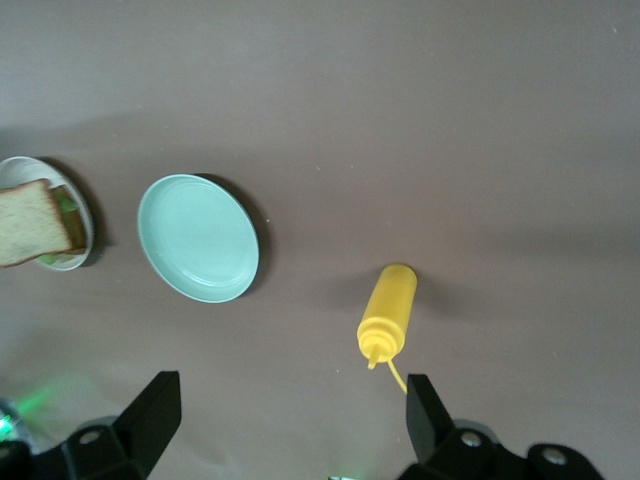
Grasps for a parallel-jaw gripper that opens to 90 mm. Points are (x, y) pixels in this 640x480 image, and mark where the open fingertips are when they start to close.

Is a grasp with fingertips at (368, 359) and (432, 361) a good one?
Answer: No

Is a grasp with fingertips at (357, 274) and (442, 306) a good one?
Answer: No

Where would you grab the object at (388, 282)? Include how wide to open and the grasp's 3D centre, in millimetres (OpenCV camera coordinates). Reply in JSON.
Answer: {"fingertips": [[351, 318], [415, 341]], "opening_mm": 68, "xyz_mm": [61, 90, 392]}

